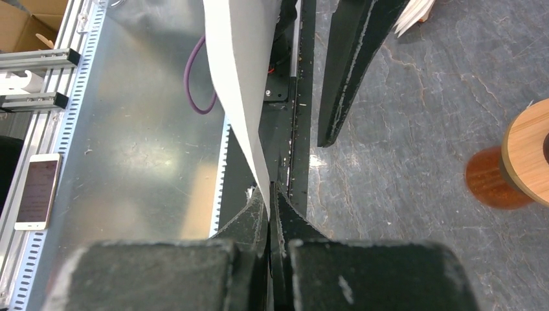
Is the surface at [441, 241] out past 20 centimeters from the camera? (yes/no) yes
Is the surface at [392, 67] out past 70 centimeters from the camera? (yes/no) no
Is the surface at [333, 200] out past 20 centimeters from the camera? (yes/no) yes
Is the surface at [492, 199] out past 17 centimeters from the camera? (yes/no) yes
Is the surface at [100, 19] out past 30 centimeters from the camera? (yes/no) yes
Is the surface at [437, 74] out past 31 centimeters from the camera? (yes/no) yes
